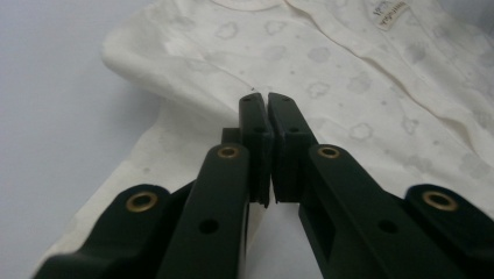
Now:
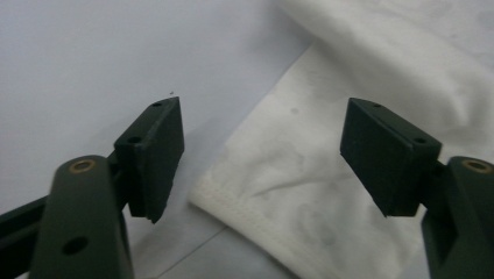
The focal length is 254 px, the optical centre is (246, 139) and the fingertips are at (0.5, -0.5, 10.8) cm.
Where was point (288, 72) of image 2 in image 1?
[142, 137]
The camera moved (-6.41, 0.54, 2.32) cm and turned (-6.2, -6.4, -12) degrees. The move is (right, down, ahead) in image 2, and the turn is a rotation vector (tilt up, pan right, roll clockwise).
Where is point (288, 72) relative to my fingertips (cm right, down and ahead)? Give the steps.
Same point in image 1: (142, 137)
Lens distortion: small
With the camera's turn undone = (142, 137) rotated by (6.2, 6.4, 12) degrees = (178, 92)
Shift in x = 178 - 288 = -110 px
Pixels from centre = 178 - 246 = -68 px
Depth = (focal length · move right - pixels from centre · move ahead) / shift = (254 · (-6.41) - (-68) · 2.32) / (-110) = (-1628.14 - (-157.76)) / (-110) = -1470.38 / (-110) = 13.4 cm
Right of the camera = (x - centre x) · depth / focal length = (288 - 246) · 13.4 / 254 = 2.2 cm
Down from the camera = (y - centre y) · depth / focal length = (72 - 139) · 13.4 / 254 = -3.5 cm
Offset = (right, down, depth) - fingertips = (2.2, -3.5, 13.4) - (0.5, -0.5, 10.8) = (1.7, -3.0, 2.6) cm
Would closing now pinch that exact spot? no
